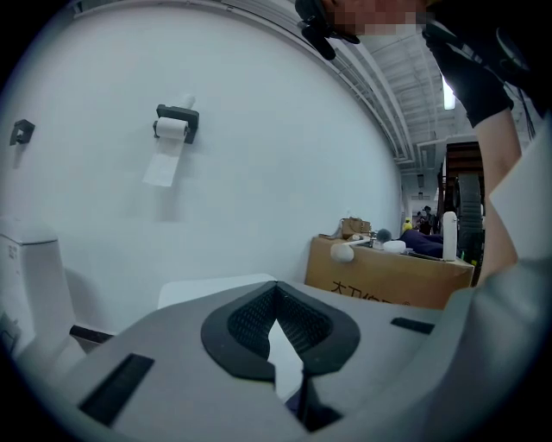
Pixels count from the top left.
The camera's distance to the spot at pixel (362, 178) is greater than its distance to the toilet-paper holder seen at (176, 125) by eighty-one centimetres.
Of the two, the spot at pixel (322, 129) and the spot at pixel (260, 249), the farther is the spot at pixel (322, 129).
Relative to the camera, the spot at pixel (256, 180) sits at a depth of fifty-nine centimetres.
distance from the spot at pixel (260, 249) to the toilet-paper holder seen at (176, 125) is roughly sixty-one centimetres
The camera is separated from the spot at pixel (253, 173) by fifty-eight centimetres.
